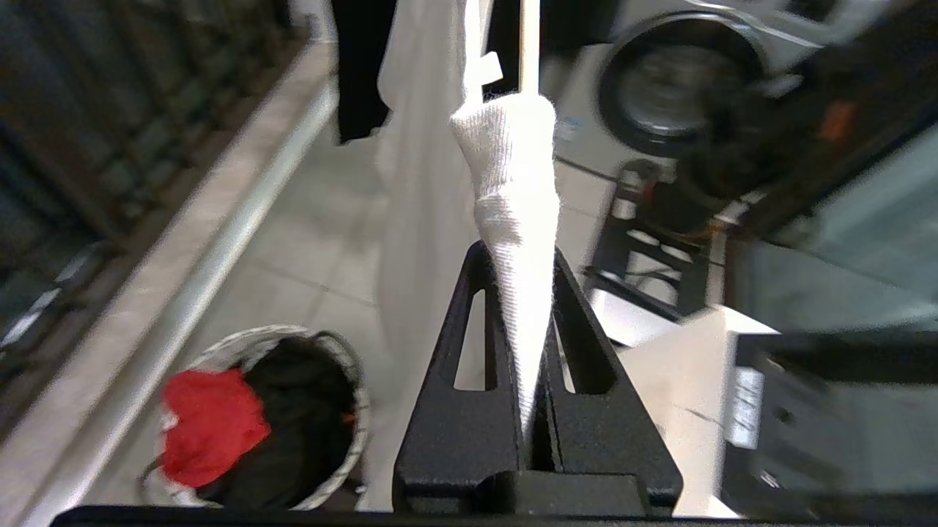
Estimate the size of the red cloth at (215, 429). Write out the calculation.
True span: about 18.3 cm
Opposite edges: (214, 373), (217, 478)
Apparent span = sqrt((217 - 214)^2 + (478 - 373)^2) = 105 px
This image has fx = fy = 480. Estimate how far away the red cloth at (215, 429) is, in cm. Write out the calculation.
Distance from the camera = focal length * true span / apparent span = 480 * 18.3 / 105 = 83.7 cm
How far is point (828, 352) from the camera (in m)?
0.237
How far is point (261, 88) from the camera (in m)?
1.252
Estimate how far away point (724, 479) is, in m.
0.224
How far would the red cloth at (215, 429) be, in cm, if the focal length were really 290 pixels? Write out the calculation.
Distance from the camera = focal length * true span / apparent span = 290 * 18.3 / 105 = 50.5 cm
